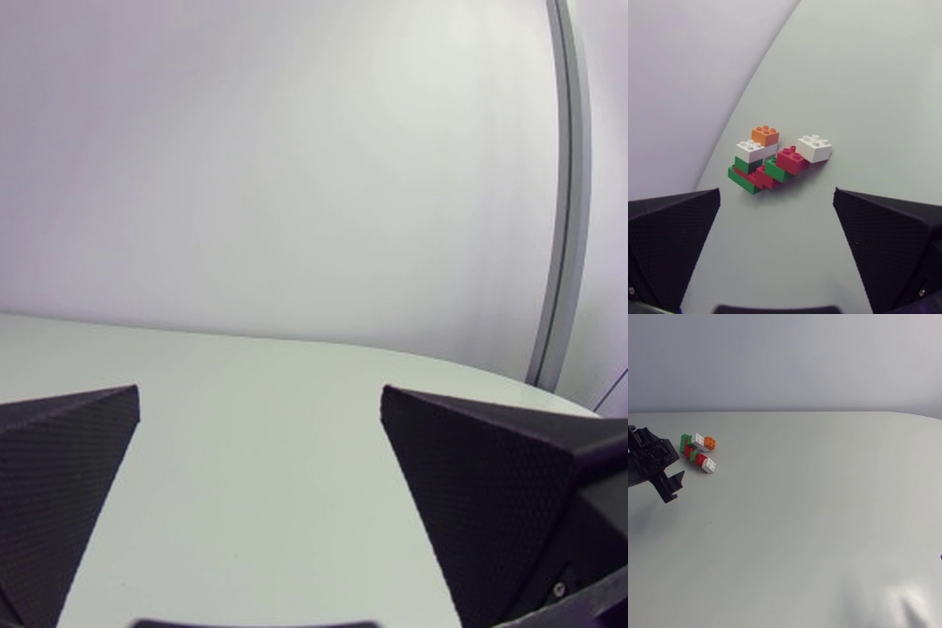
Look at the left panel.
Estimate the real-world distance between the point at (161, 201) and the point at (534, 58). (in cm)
95.4

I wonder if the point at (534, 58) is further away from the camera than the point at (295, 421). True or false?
true

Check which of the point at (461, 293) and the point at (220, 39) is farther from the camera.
point at (461, 293)

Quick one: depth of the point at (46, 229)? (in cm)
69.1

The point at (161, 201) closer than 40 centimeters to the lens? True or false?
false

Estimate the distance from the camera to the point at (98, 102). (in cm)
63.9

